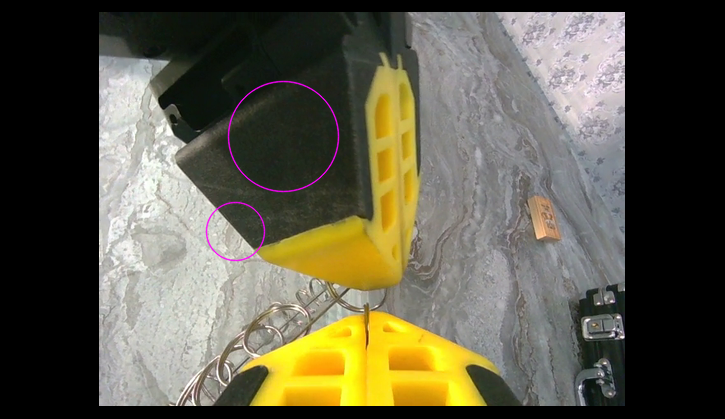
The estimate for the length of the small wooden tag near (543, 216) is 2.4 in.
